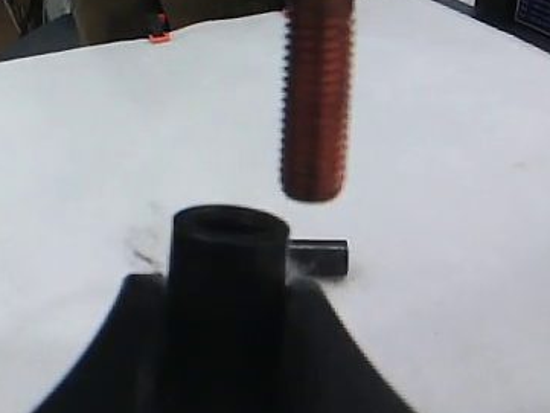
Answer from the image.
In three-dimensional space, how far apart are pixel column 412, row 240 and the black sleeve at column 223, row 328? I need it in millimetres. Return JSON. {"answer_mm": 314}
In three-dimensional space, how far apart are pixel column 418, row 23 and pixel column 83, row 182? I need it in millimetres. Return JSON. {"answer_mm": 371}
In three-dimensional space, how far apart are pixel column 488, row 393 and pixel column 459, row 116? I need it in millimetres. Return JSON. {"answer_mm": 255}
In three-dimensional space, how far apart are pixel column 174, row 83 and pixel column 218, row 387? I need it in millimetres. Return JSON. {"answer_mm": 498}
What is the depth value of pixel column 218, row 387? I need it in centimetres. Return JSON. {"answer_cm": 10.8}
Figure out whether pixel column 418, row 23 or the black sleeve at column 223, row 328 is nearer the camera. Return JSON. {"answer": "black sleeve at column 223, row 328"}
